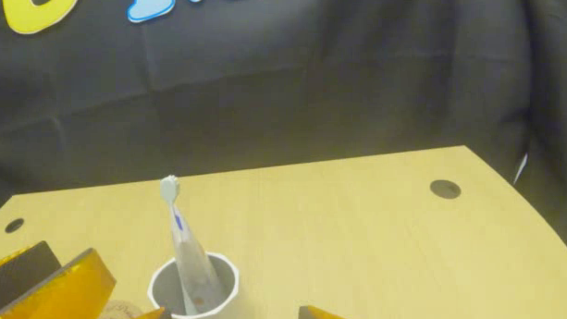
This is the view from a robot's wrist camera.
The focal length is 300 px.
Question: how about the spot at pixel column 348, row 258, is it farther than 10 cm from the camera
(Y/N)
Answer: Y

Question: distance from camera to the round brownish disc at column 115, row 313, in centimeters? Digits only.
Answer: 25

Question: Tell me how far into the scene the spot at pixel column 68, row 87 sits, measured from the camera. Measure in centimeters. Digits only.
Answer: 53

Question: If I'm looking through this camera, how far away is the spot at pixel column 94, row 161, in centimeters? Digits only.
Answer: 61

Question: camera to the spot at pixel column 181, row 95 distance pls
Measure in centimeters. Digits only.
Answer: 55

Question: Range to the spot at pixel column 70, row 44, in centimeters? Digits only.
Answer: 50

Question: How far away from the viewer does the spot at pixel column 394, row 20 sit, in centimeters? Digits only.
Answer: 48

Question: Looking at this photo, what's the depth of the spot at pixel column 47, row 35, in centimeters? Digits only.
Answer: 48

